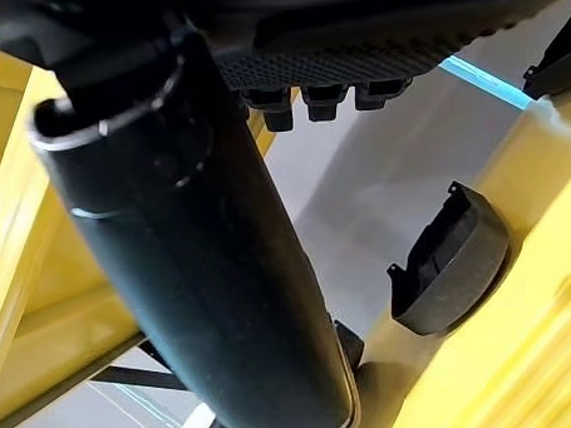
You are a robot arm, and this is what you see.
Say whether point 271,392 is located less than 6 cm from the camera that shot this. Nope.
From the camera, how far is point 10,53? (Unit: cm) 5.1 cm from the camera.
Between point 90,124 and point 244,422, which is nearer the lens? Should be point 90,124.
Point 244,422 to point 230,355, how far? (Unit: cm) Best guess: 2.3 cm.
